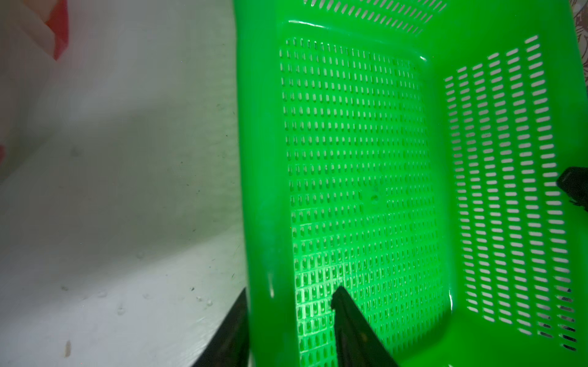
### Which object, the spot at pixel column 177, row 223 or the spot at pixel column 489, row 79, has more distance to the camera?
Options: the spot at pixel column 489, row 79 | the spot at pixel column 177, row 223
the spot at pixel column 489, row 79

### Looking at this photo, is the spot at pixel column 206, row 355 or the spot at pixel column 518, row 200 farther from where the picture was taken?
Options: the spot at pixel column 206, row 355 | the spot at pixel column 518, row 200
the spot at pixel column 518, row 200

### Estimate depth: the spot at pixel column 488, row 209.
Options: 90.0 cm | 21.2 cm | 185.6 cm | 43.7 cm
21.2 cm

### camera to the spot at pixel column 482, row 34 distance pls
Options: 40.7 cm | 8.5 cm | 18.6 cm
18.6 cm

### Work out how far the spot at pixel column 514, row 162 is from the camera's viewpoint.
Options: 78.3 cm | 39.1 cm | 19.5 cm
19.5 cm

